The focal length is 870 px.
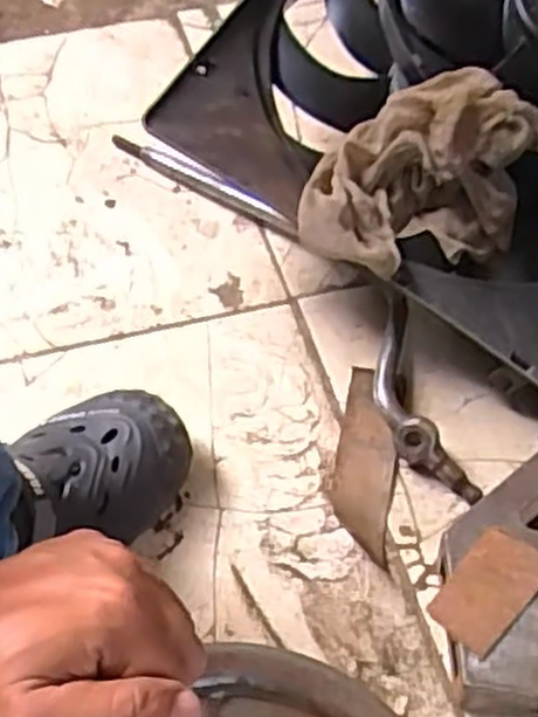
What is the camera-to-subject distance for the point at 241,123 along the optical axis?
73.8cm

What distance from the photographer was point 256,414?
2.348 feet

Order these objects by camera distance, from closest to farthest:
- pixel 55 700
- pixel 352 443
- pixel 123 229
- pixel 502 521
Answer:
pixel 55 700, pixel 502 521, pixel 352 443, pixel 123 229

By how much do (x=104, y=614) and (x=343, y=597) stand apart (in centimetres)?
38.1

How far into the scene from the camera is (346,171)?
74.0 centimetres

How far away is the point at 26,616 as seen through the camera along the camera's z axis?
27.8 cm

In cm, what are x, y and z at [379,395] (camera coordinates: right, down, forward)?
(8.7, 3.2, 69.2)

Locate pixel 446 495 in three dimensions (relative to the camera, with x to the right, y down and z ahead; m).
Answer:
(0.138, 0.109, 0.674)

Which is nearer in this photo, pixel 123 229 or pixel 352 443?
pixel 352 443

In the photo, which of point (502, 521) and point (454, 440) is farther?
point (454, 440)

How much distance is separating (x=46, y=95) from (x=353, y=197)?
0.359 meters

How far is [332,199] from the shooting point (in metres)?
0.698

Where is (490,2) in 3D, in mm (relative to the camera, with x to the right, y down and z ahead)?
(192, -303, 819)

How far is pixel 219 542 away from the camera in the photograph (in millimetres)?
650

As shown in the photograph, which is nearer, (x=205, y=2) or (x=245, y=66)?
(x=245, y=66)

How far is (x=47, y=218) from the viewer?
80.6cm

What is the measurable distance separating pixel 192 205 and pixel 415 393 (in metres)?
0.275

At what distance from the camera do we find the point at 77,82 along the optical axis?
0.896 m

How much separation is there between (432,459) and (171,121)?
32.4 centimetres

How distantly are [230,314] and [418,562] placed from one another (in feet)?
0.880

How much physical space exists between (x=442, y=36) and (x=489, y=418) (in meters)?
0.352

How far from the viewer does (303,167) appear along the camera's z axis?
73.2cm

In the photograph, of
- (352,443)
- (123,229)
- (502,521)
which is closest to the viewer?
(502,521)
